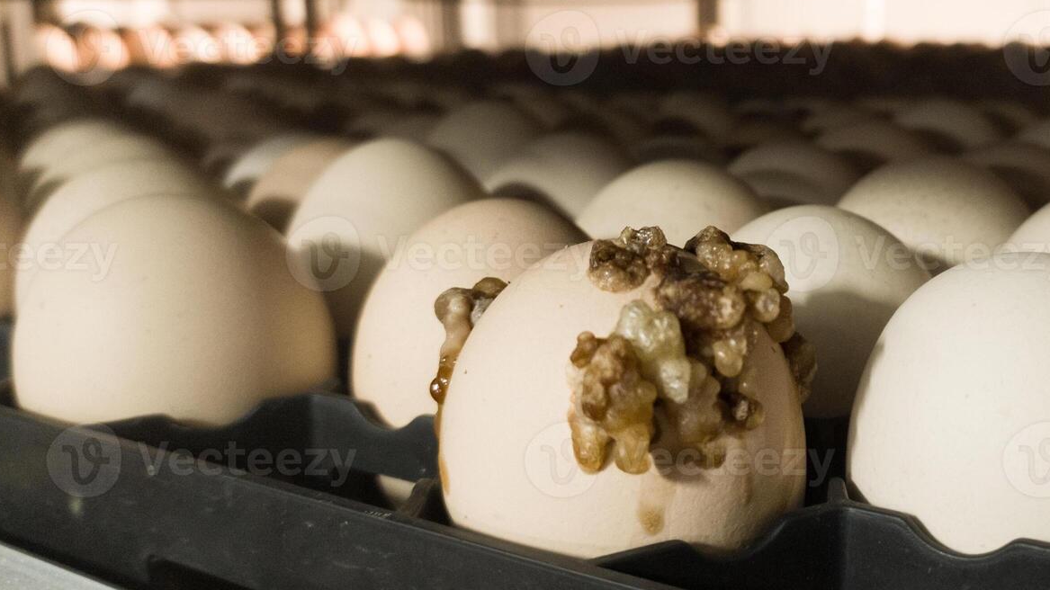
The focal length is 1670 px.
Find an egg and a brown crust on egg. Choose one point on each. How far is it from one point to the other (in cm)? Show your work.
Egg: at (1018, 415), depth: about 20.5 cm
Brown crust on egg: at (677, 347), depth: about 19.3 cm
Offset in the image plane: about 4.2 cm
Depth offset = 20.5 - 19.3 = 1.2 cm
Total distance = sqrt(offset in the image plane^2 + depth offset^2) = sqrt(4.2^2 + 1.2^2) = 4.4 cm
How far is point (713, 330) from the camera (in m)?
0.198
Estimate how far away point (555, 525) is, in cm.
20.3
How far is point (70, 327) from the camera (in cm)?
25.6
